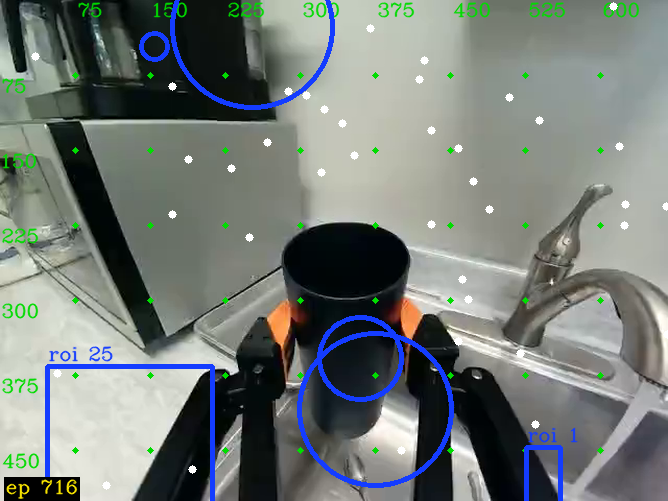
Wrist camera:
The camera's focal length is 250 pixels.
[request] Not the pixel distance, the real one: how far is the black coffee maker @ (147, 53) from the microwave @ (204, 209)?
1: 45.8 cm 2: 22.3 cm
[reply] 2: 22.3 cm
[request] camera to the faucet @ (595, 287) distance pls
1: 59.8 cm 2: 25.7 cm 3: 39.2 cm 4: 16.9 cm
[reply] 2: 25.7 cm
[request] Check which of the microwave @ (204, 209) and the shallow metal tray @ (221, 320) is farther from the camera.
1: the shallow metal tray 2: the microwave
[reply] 1: the shallow metal tray
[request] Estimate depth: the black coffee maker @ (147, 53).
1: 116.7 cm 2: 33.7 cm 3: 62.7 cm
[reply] 2: 33.7 cm
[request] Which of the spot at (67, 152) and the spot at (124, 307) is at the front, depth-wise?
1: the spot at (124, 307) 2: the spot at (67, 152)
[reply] 2: the spot at (67, 152)
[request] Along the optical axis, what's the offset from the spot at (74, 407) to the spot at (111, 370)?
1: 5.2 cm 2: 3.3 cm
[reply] 1: 5.2 cm
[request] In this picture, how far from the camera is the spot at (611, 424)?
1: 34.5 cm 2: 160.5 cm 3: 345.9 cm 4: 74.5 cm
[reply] 1: 34.5 cm
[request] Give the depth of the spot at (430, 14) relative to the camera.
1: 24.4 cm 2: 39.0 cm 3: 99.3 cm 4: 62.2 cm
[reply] 2: 39.0 cm
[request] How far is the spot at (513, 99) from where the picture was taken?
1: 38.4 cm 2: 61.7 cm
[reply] 1: 38.4 cm
